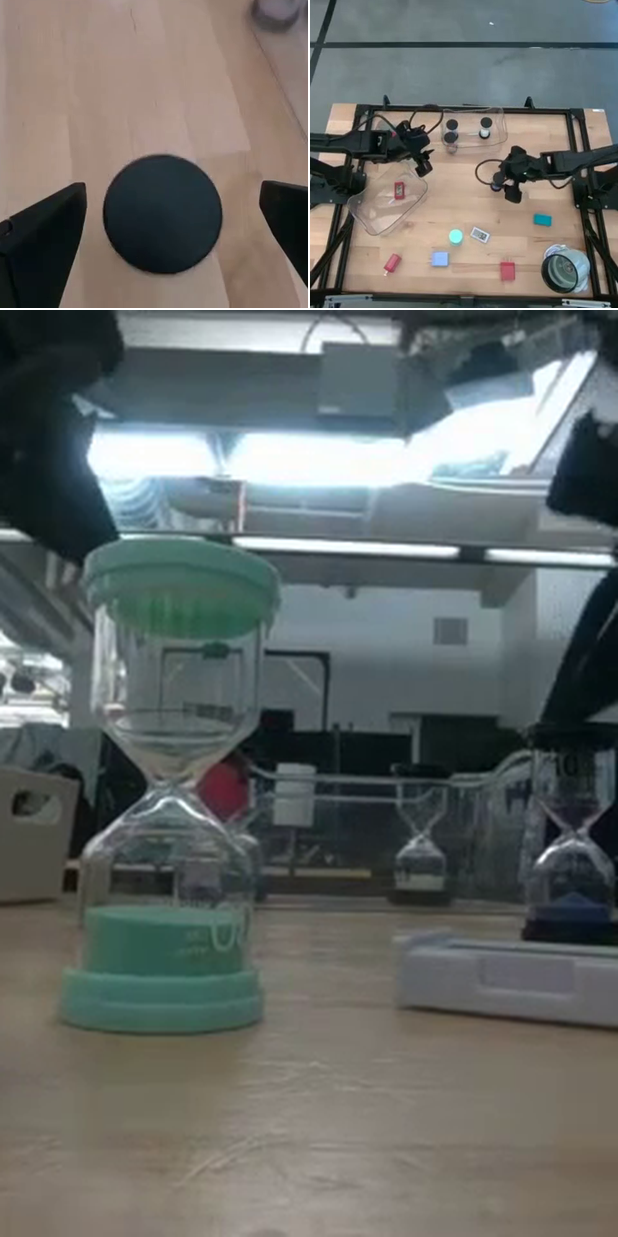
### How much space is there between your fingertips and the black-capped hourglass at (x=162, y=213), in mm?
roughly 9mm

